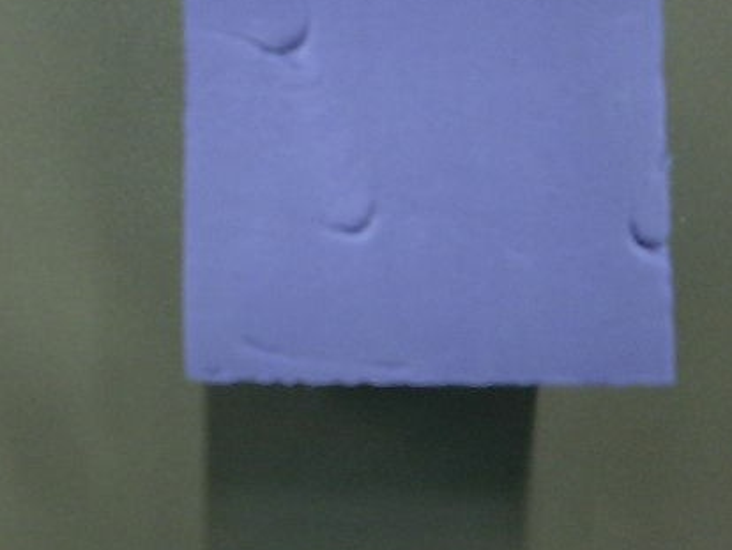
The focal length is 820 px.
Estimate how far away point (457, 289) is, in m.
0.102
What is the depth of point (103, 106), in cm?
16.5
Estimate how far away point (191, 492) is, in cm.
16.3
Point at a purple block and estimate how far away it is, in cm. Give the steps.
Pixel: (425, 149)
Edge pixels: (184, 148), (665, 148)
Size in the image = 665 − 184 = 481 px
True size ≈ 6.0 cm
Distance from the camera = focal length × true size ÷ size in the image = 820 × 6.0 ÷ 481 = 10.2 cm
